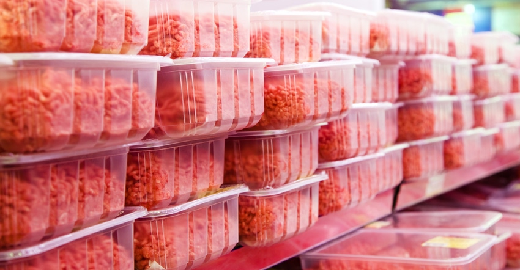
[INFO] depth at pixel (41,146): 96.8 cm
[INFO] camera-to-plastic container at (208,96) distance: 113.2 cm
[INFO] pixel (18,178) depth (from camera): 96.6 cm
